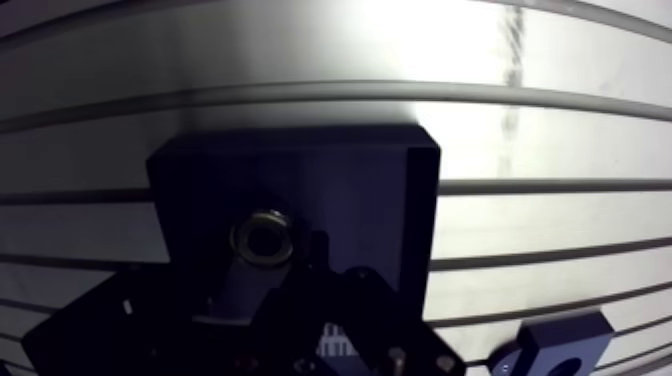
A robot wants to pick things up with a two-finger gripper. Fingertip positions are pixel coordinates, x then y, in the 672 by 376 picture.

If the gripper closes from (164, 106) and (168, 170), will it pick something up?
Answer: No

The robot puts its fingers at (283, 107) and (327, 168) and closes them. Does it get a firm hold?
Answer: Yes

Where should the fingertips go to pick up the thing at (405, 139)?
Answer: [[335, 186], [344, 82]]

